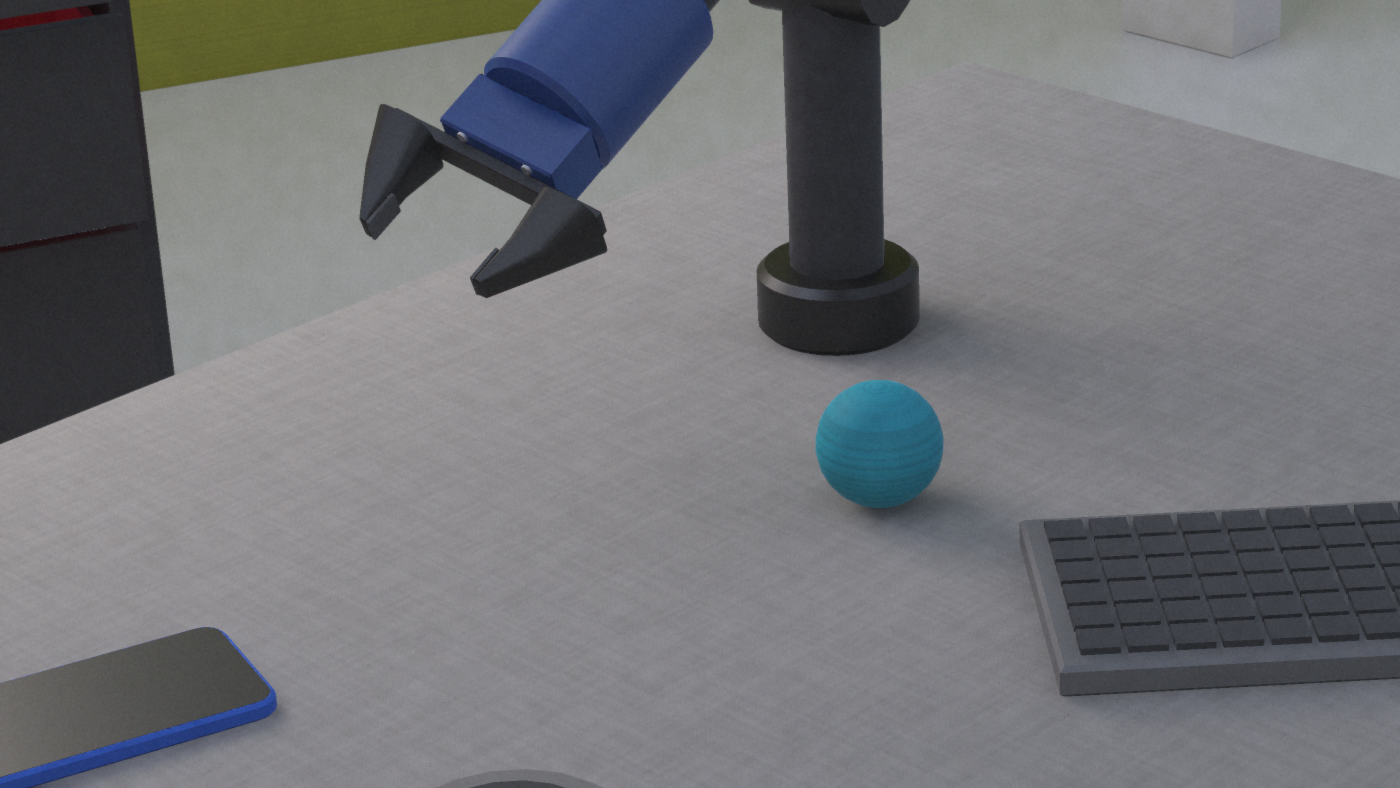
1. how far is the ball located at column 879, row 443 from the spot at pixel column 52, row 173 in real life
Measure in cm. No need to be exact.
100
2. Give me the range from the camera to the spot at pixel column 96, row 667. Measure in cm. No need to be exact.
132
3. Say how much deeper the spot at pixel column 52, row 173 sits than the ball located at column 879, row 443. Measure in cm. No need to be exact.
83
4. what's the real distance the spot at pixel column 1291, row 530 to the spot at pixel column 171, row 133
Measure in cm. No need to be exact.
276
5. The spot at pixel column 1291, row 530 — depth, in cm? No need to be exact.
137
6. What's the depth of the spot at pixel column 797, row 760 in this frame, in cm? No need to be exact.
125
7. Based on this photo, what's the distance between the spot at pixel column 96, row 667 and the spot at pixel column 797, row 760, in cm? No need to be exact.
29
